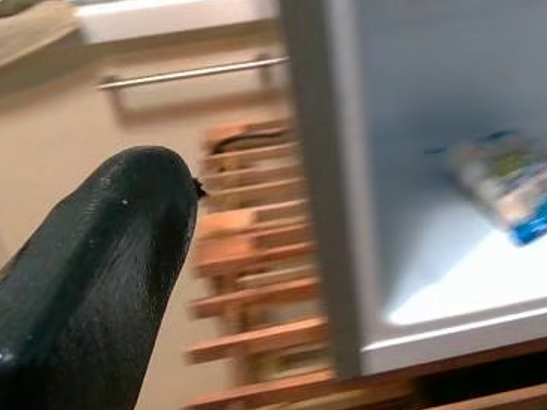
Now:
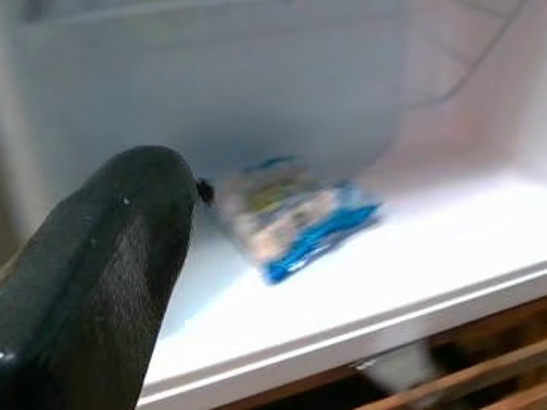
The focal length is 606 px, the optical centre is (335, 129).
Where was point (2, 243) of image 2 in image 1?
[331, 178]
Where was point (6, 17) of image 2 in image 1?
out of view
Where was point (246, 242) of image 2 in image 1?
[492, 204]
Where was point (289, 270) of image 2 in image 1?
[537, 233]
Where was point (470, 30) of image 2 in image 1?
out of view
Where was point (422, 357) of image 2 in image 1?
out of view
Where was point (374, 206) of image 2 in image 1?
out of view
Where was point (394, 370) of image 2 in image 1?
out of view
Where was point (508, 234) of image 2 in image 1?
out of view
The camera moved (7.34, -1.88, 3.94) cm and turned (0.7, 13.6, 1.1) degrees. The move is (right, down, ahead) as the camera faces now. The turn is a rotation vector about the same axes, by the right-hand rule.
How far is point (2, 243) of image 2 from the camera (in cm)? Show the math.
Same point in image 1: (331, 178)
Lens distortion: small
Corrected for the turn = (331, 178) rotated by (-0.7, -13.6, -1.1) degrees = (185, 189)
Shift in x = 185 - 2 = 183 px
Pixels from centre = 185 - 335 = -150 px
Depth = (focal length * move right - pixels from centre * move ahead) / shift = (606 * 7.34 - (-150) * 3.94) / 183 = (4448.04 - (-591)) / 183 = 5039.04 / 183 = 27.5 cm
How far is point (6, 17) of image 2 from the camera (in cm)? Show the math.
Same point in image 1: out of view, so can't triangulate
Depth by eye ≈ 25.0 cm
